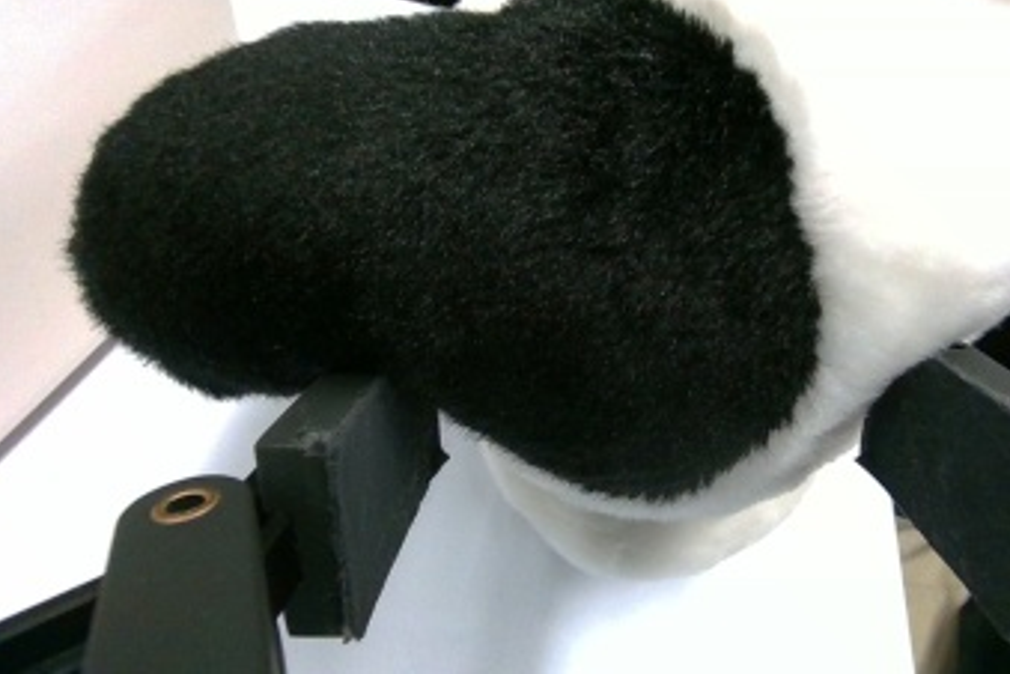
- To set a cup at the far left of the pair in the image, next to which object should it go, the plush at (630, 201) or the black ear at (457, 201)?
= the black ear
- If a scanner bar swept this photo starting at its right side, which would it pass over sooner, the plush at (630, 201) or the black ear at (457, 201)?
= the plush
